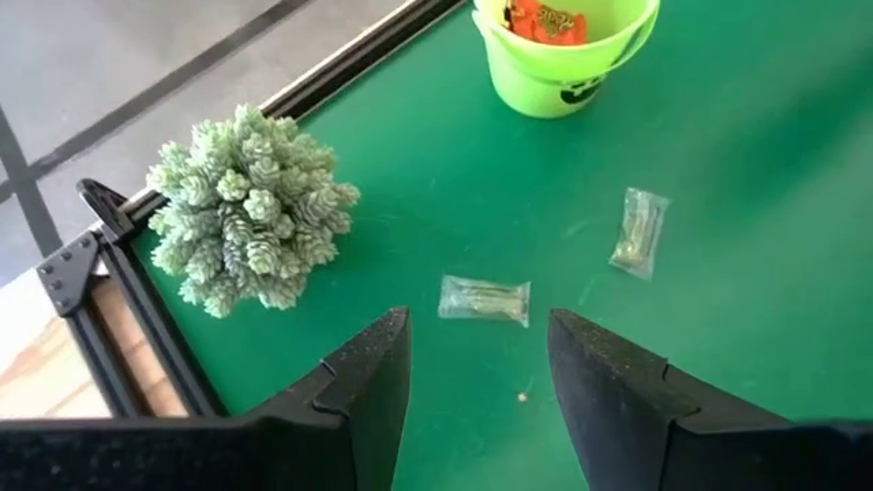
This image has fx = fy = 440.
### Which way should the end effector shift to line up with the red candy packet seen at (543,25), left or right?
Right.

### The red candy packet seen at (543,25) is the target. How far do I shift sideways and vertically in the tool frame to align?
Right 8.3 centimeters / up 11.2 centimeters.

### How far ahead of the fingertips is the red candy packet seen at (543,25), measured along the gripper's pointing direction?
35.5 centimeters.

